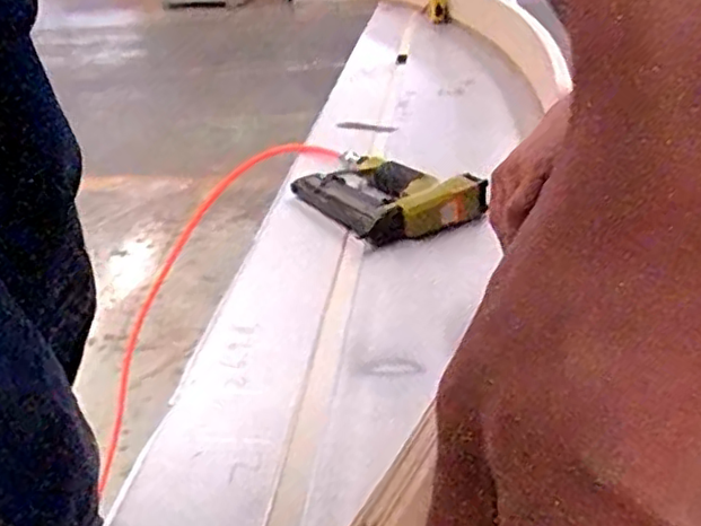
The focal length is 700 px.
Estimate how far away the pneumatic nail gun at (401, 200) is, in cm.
76.3
